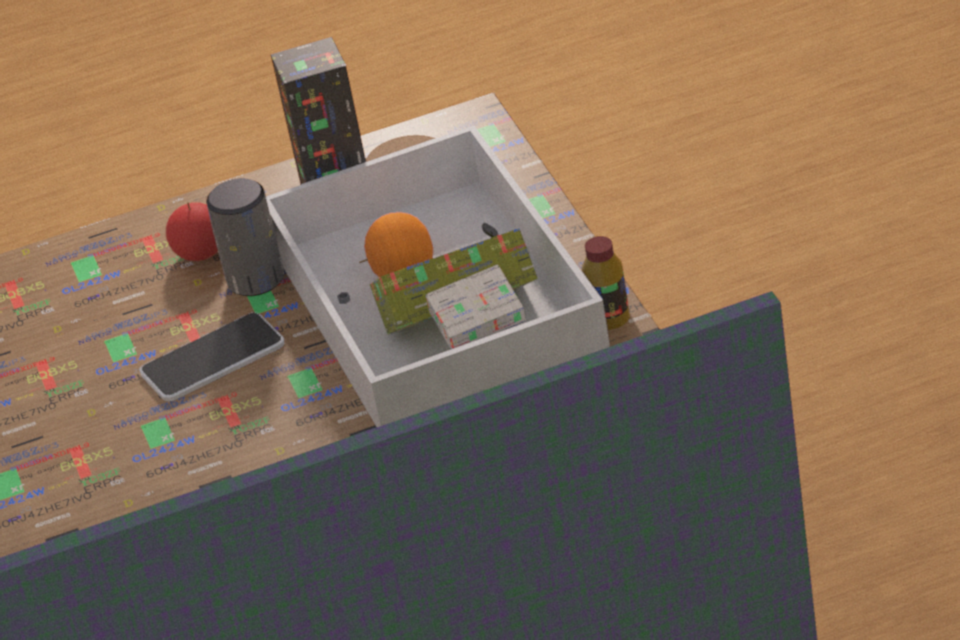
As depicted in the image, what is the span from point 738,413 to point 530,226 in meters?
0.535

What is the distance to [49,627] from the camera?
2.610 meters

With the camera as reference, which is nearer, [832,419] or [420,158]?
[420,158]

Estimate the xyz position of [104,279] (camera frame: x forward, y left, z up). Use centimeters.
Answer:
(334.2, 43.0, 4.6)

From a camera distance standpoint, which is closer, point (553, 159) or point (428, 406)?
point (428, 406)

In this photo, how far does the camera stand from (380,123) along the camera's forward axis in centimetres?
481.1

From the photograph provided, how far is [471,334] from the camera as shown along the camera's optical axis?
3052 mm

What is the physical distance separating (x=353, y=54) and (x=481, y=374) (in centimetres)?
202.3

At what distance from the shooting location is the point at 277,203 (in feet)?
10.805

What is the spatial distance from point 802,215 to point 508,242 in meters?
1.394

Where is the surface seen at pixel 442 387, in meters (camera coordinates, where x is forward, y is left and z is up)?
(3.036, 0.039, -0.070)

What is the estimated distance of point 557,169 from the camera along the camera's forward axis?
4.632m

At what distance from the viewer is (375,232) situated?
320.4 cm

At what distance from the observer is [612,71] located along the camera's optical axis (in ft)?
15.846

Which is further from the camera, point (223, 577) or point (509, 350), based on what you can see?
point (509, 350)

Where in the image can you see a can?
[245,237]

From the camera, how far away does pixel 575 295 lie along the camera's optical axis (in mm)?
3124

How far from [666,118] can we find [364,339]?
1.619 m
